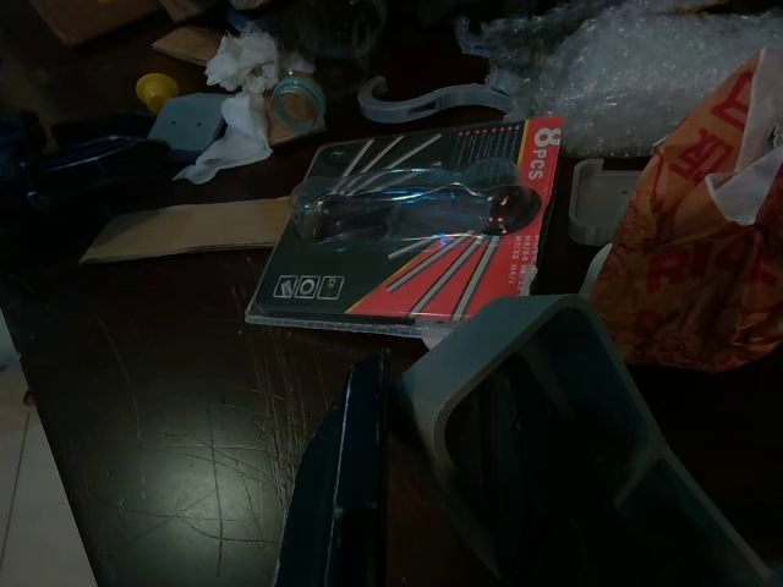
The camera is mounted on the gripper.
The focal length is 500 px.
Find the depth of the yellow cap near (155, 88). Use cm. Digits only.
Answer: 36.1
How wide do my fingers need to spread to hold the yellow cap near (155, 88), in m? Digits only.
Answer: 0.028
